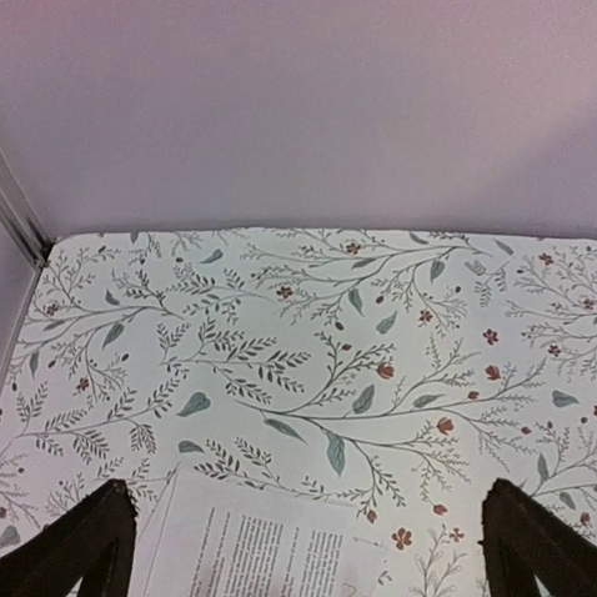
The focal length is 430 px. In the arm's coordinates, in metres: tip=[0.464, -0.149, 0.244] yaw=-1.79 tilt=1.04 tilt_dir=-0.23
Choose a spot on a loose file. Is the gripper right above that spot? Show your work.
Loose file: at (260, 547)
Where the gripper would land: (299, 539)
Error right in the picture ≈ -0.030 m
Error up in the picture ≈ -0.008 m
Picture right, in the arm's axes = (cos(yaw), sin(yaw)) = (cos(-1.79), sin(-1.79)) = (-0.217, -0.976)
Picture up, in the arm's axes = (-sin(yaw), cos(yaw)) = (0.976, -0.217)
Move = error right × picture right + error up × picture up = -0.030 × (-0.217, -0.976) + (-0.008) × (0.976, -0.217) = (-0.001, 0.031) m
Target = tip + move = (0.464, -0.149) + (-0.001, 0.031) = (0.463, -0.118) m
Distance to move = √((-0.001)² + 0.031²) = 0.031 m
Lined up (within 0.02 m)? 0.031 ≥ 0.02, so no
